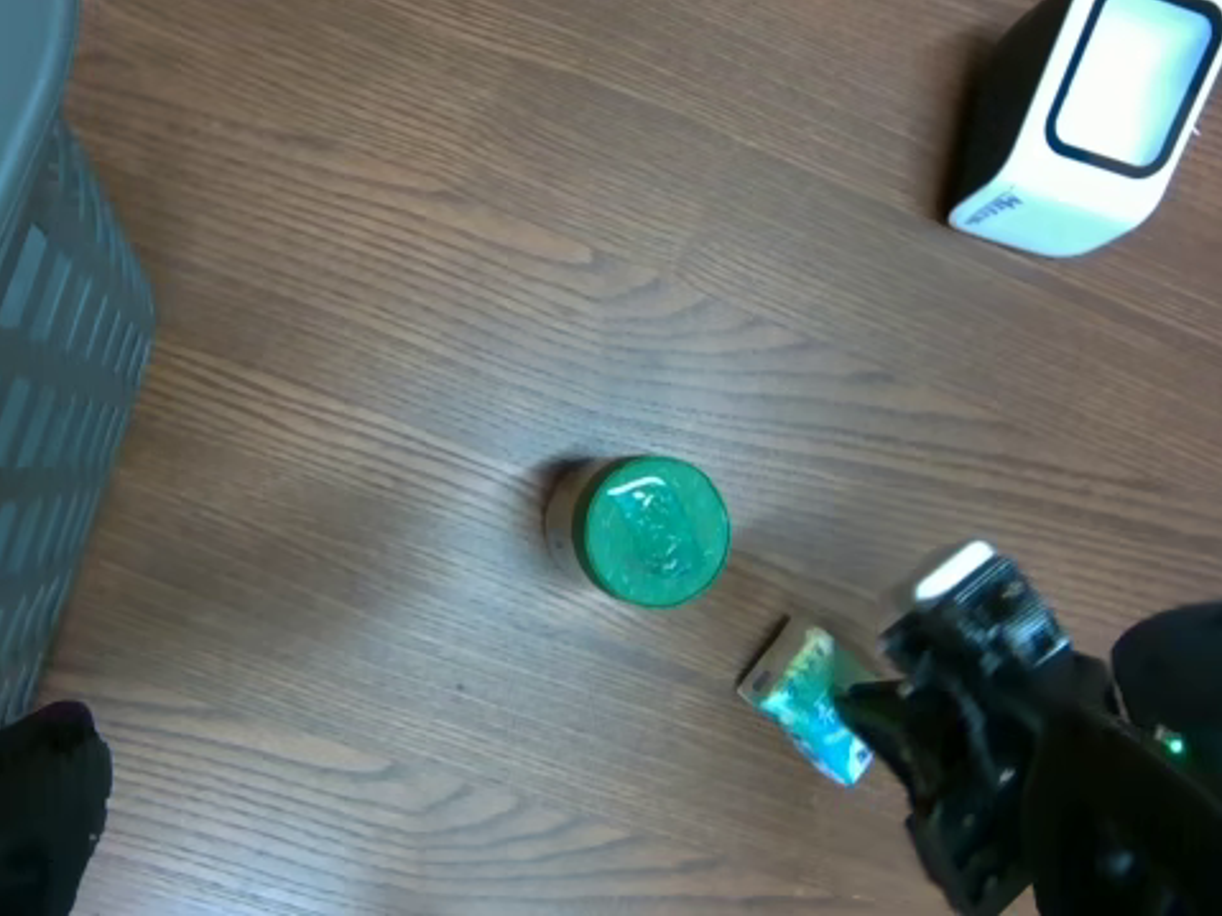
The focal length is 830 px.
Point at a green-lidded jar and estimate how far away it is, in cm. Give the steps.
Position in the image: (641, 529)
Edge pixels: (639, 458), (639, 603)
Span in pixels = 603 - 458 = 145 px
Physical span ≈ 6.2 cm
Depth = focal length × physical span / span in pixels = 830 × 6.2 / 145 = 35.5 cm
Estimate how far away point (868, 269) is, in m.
0.465
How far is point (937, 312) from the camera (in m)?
0.471
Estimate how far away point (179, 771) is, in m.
0.400
